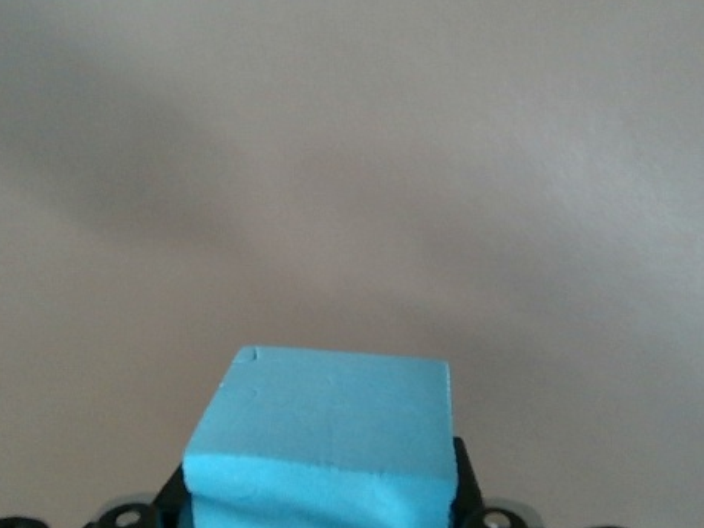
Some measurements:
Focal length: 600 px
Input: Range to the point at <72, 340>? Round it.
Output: That's 0.37 meters.
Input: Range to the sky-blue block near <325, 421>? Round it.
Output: That's 0.14 meters.
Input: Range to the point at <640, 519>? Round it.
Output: That's 0.44 meters.
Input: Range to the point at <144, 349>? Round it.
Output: That's 0.38 meters.
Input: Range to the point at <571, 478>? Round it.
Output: That's 0.42 meters.
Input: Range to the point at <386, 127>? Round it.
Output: That's 0.33 meters.
